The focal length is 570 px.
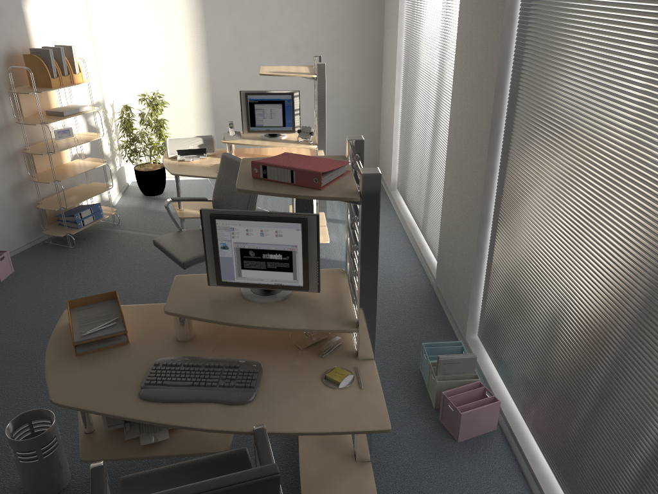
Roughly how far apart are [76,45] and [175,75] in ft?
3.99

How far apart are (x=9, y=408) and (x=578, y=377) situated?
9.89 ft

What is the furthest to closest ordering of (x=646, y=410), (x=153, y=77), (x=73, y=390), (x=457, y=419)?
(x=153, y=77) → (x=457, y=419) → (x=73, y=390) → (x=646, y=410)

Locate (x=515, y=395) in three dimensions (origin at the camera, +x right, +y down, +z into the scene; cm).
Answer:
(102, 82, 312)

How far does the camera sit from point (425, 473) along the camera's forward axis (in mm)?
2812

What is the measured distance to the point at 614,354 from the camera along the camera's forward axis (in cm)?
214

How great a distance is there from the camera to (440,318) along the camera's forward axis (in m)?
4.06

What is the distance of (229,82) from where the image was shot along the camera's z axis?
21.0 feet

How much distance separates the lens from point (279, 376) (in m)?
2.34

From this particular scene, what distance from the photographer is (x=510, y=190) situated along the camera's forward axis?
3.08m

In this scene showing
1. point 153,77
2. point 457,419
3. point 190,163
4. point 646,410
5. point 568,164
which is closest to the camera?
point 646,410

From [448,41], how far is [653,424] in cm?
306

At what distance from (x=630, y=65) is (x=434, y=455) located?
200cm

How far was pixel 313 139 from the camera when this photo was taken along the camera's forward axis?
505cm

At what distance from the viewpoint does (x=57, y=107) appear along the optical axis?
5137 millimetres

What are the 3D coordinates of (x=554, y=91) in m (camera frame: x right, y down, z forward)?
(1.00, -0.69, 2.54)

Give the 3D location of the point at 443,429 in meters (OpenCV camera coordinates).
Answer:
(0.62, 0.99, 3.08)

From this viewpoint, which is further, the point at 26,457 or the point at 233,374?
the point at 26,457

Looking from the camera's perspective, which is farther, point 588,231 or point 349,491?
point 349,491

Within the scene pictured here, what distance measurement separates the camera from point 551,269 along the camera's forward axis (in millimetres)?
2639

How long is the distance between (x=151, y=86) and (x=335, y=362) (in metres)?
4.97

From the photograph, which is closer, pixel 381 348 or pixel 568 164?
pixel 568 164

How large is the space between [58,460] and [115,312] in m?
0.75
